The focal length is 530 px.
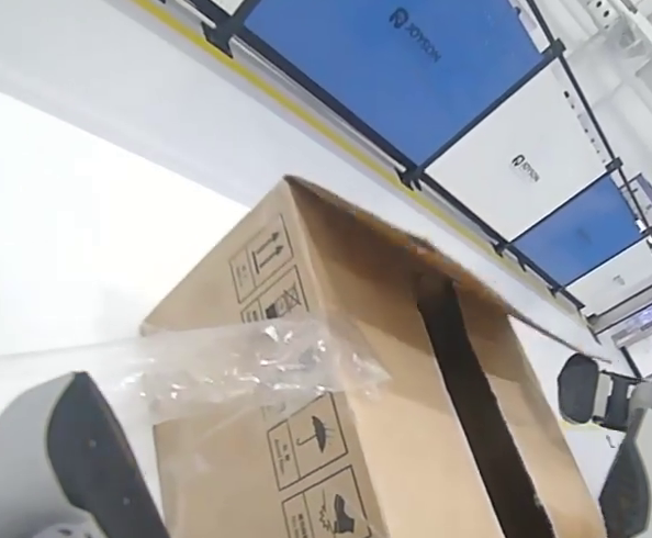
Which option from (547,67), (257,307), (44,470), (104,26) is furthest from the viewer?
(547,67)

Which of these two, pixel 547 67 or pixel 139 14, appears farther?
pixel 547 67

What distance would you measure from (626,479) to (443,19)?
2.964 meters

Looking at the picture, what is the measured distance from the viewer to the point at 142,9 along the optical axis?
221.7 cm

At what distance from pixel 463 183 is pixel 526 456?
3494mm

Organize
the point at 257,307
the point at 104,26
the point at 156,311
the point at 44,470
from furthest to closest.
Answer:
the point at 104,26 > the point at 156,311 > the point at 257,307 > the point at 44,470

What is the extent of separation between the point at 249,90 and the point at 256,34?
247 millimetres

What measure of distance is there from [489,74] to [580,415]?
2973 mm

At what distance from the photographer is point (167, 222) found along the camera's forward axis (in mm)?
487

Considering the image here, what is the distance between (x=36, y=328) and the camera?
336mm

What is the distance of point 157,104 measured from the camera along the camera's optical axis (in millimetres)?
1924

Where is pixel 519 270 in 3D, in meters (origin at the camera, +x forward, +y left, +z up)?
(4.653, -1.720, -0.005)

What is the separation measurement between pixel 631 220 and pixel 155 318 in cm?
513.5

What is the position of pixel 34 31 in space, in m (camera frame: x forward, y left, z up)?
(1.668, 0.821, 0.660)

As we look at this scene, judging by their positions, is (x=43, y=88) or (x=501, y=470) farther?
(x=43, y=88)

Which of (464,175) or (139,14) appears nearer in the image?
(139,14)

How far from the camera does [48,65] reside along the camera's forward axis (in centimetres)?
162.2

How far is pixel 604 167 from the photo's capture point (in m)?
3.969

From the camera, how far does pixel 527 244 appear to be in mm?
4458

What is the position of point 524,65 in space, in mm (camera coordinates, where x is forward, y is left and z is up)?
(3086, -1093, 1113)

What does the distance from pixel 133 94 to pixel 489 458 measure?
179.1cm

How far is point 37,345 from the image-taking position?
12.95 inches

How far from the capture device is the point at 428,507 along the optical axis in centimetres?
22.5
